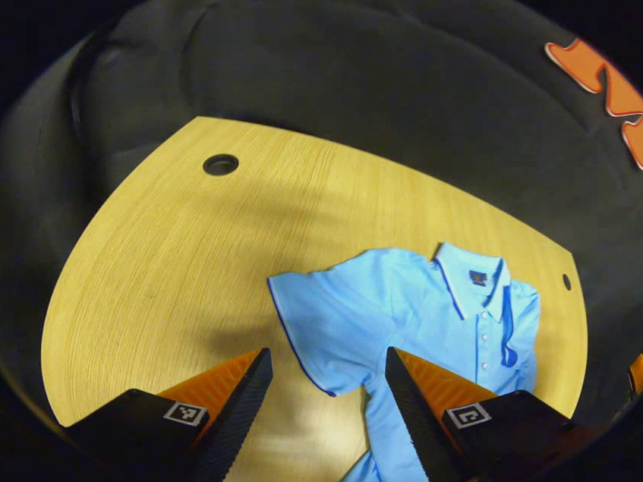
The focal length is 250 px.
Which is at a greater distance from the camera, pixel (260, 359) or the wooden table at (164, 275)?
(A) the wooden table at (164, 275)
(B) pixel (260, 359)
A
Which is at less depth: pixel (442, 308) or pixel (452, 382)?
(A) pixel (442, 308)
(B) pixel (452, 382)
B
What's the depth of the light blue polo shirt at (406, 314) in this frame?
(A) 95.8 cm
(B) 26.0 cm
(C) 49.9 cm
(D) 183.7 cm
B
